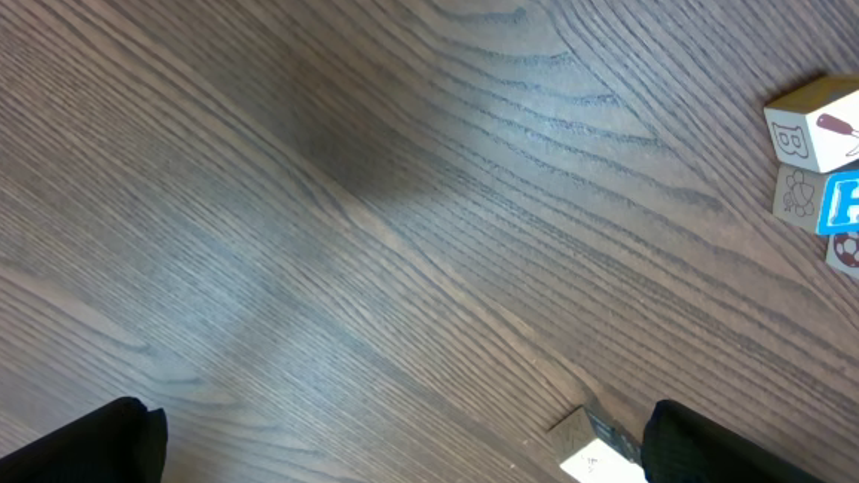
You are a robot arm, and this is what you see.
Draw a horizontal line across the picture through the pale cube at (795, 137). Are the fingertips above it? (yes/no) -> No
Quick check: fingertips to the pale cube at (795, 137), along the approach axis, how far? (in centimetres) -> 15.1
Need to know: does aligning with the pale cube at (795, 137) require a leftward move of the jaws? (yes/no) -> No
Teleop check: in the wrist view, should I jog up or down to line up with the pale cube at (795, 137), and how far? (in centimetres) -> 2.5 up
